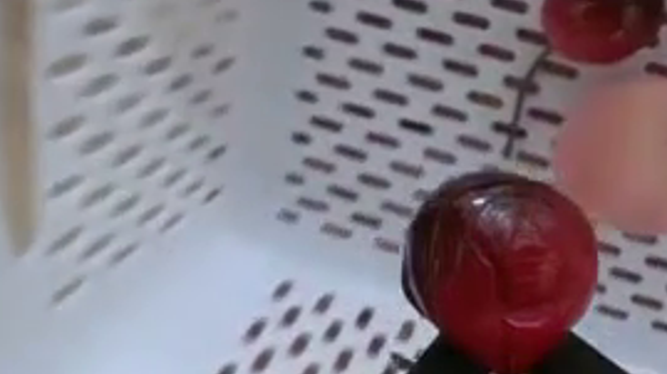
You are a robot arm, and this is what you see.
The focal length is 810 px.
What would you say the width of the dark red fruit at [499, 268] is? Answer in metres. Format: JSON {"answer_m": 0.024}
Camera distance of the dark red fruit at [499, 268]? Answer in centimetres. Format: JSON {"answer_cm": 9.3}
